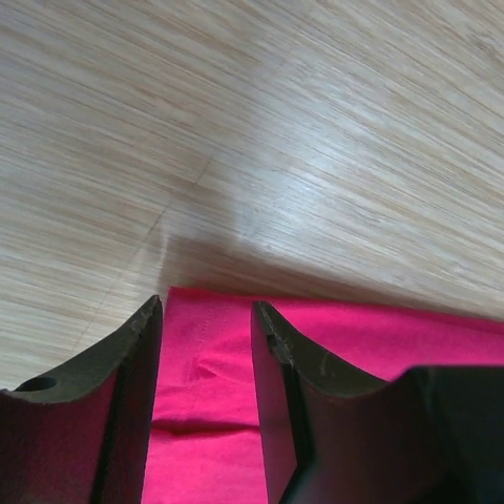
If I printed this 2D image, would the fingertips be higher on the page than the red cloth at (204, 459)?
Yes.
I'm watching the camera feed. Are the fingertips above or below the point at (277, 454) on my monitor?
The fingertips appear above the point at (277, 454) in the picture.
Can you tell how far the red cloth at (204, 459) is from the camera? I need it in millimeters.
I'd say 240 millimetres.
